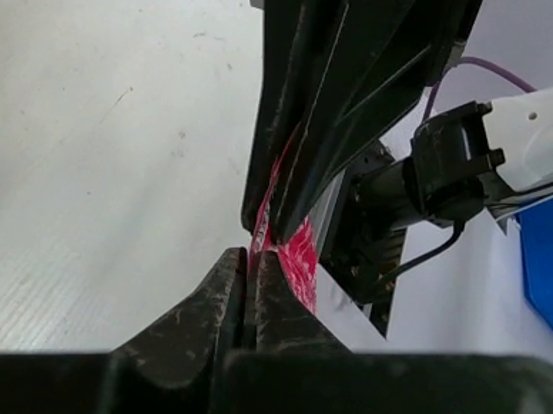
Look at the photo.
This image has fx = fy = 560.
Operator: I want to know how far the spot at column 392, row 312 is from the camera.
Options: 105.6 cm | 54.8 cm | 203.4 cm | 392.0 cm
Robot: 54.8 cm
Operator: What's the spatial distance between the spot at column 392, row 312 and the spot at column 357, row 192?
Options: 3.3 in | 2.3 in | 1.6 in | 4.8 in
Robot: 4.8 in
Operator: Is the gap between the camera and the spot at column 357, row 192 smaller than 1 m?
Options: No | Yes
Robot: Yes
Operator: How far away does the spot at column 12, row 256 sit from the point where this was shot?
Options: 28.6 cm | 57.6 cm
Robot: 28.6 cm
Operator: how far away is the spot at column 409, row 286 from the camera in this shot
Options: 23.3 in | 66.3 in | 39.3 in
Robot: 23.3 in
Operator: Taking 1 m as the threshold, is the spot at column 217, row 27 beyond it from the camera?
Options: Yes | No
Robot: No
